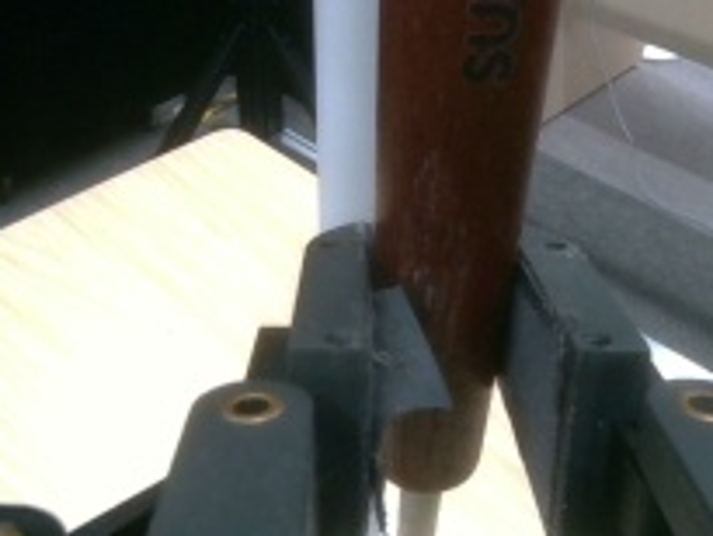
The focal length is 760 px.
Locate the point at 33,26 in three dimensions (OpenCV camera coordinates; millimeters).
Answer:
(-458, -344, 1058)

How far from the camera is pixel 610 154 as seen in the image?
2.197 m

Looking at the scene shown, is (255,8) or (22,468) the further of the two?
(255,8)

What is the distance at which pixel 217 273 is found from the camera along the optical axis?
578mm

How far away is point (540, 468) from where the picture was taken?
0.281 feet

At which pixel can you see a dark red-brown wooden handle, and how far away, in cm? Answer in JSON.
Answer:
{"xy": [481, 78], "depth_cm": 7.8}

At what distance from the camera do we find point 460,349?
9.8 cm

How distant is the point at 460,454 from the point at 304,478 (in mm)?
59

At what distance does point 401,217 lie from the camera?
90 millimetres

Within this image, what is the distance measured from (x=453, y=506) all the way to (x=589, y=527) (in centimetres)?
38.5

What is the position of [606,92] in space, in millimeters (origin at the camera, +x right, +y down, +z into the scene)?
(826, -580, 2455)

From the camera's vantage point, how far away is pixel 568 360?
0.251 ft

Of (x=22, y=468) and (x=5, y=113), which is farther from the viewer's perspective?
(x=5, y=113)

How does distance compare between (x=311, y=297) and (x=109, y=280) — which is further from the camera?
(x=109, y=280)

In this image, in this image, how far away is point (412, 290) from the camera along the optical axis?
0.308 ft

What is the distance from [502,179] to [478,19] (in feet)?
0.062

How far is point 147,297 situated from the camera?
0.556m

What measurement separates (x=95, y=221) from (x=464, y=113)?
0.584 m
